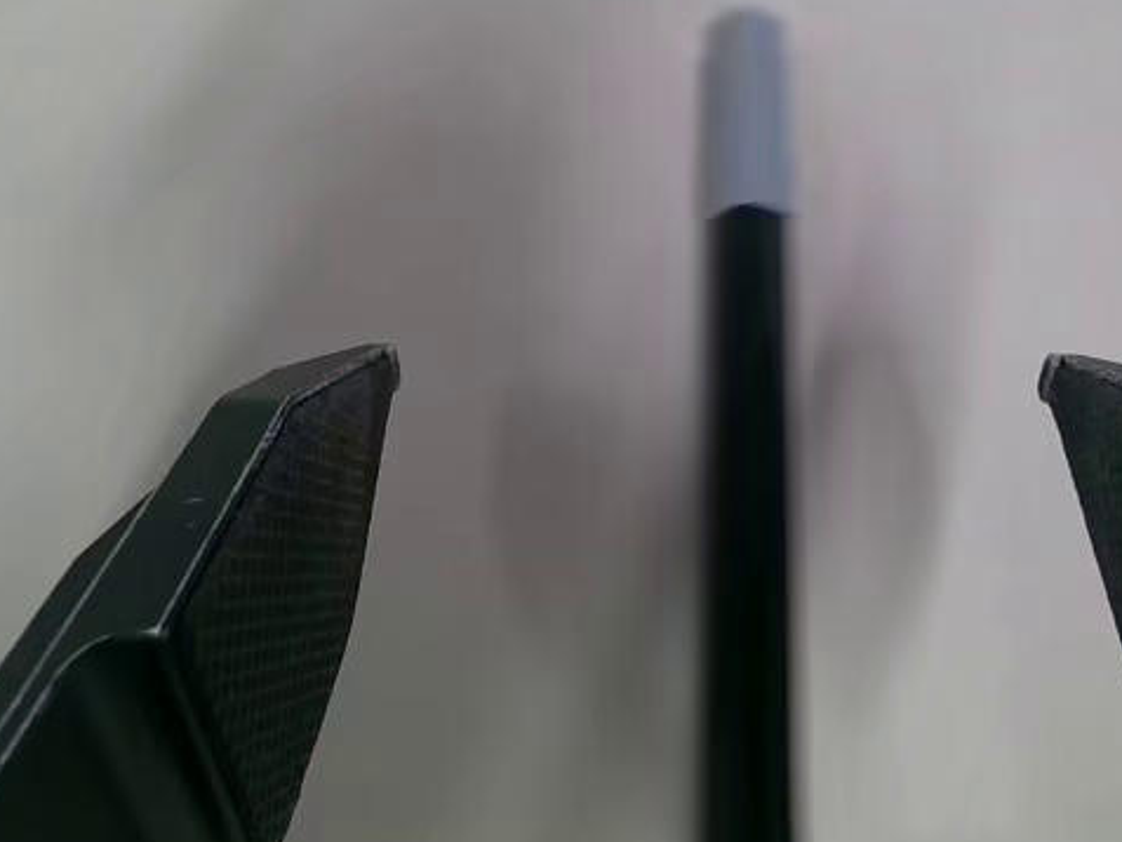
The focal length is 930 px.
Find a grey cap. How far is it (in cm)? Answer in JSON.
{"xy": [746, 111], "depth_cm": 15.1}
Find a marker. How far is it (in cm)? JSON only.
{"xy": [746, 544], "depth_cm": 12.1}
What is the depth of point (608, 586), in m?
0.119
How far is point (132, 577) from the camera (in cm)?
6.0
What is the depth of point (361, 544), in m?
0.090
